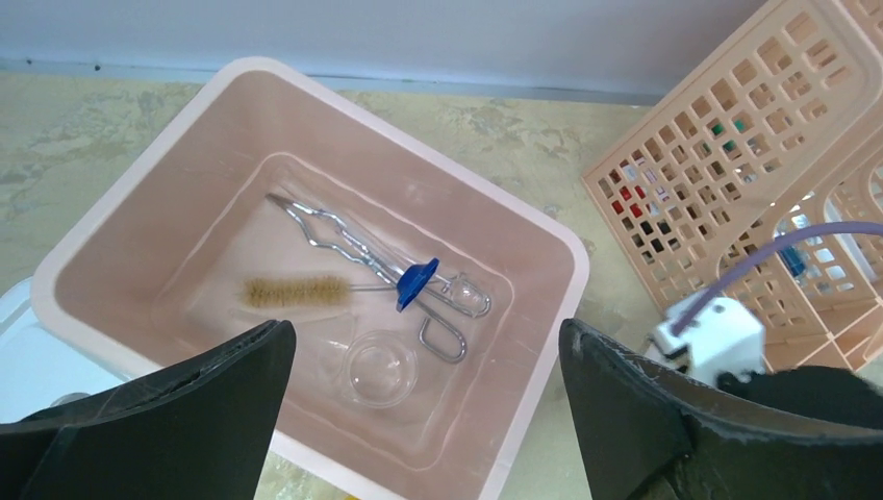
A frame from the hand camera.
(1) If we drive the gripper forward 0.1 m, do the fingertips go past the point where they'd be even with the pink tub at [312, 89]?
1. Yes
2. No
Solution: 2.
(2) What vertical direction in the picture is the pink tub at [312, 89] from the bristle brush at [297, 290], up or down?
1. up
2. down
Solution: 1.
(3) Would the pink tub at [312, 89] have to move left to line up with the gripper?
1. No
2. Yes
Solution: 1.
(4) Looking at the picture, is the bristle brush at [297, 290] to the right or to the left of the fingertips?
1. right
2. left
Solution: 2.
